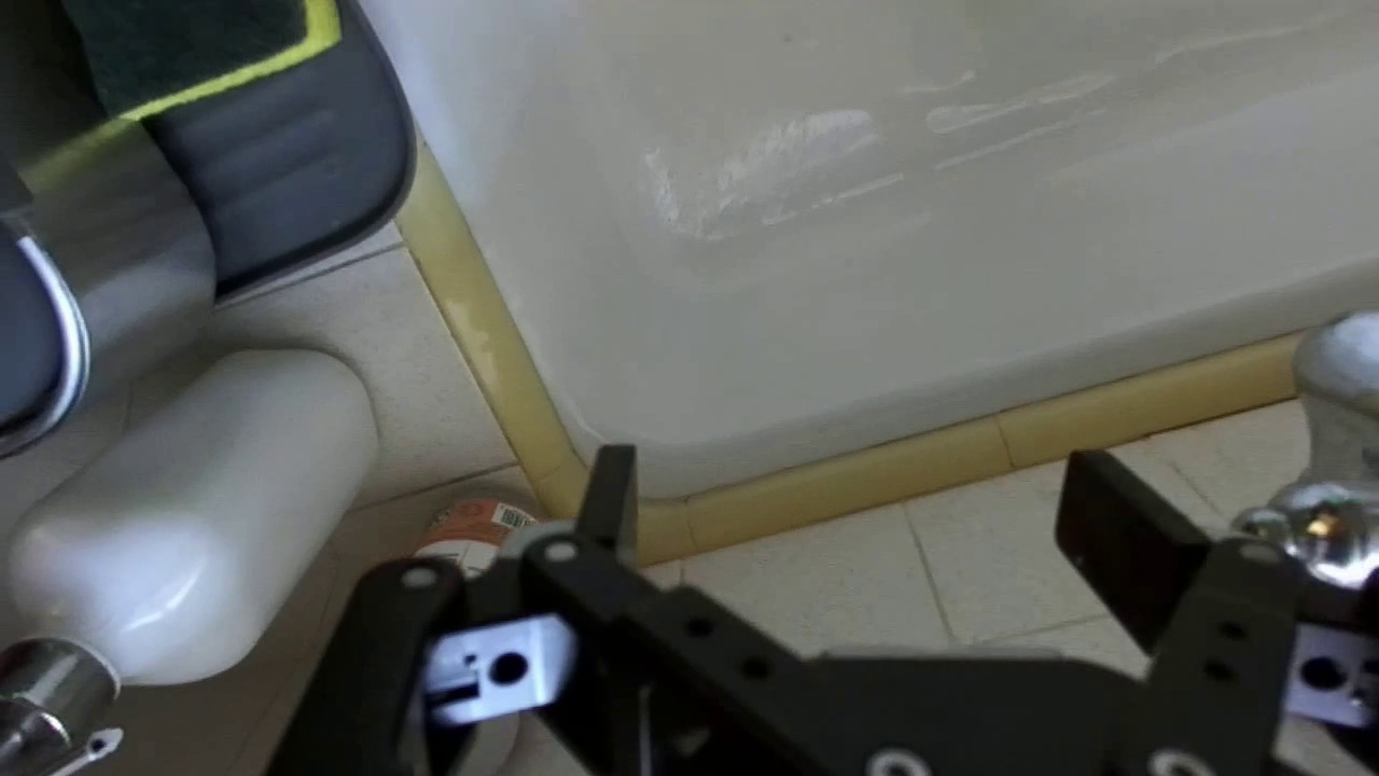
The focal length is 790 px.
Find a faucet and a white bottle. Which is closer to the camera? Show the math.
Faucet: pixel (1342, 424), depth ≈ 19.6 cm
White bottle: pixel (165, 548), depth ≈ 23.6 cm
Comparison: 19.6 < 23.6
Closer to the camera: faucet
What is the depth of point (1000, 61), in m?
0.431
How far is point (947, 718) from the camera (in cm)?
8.5
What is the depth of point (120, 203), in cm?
23.1
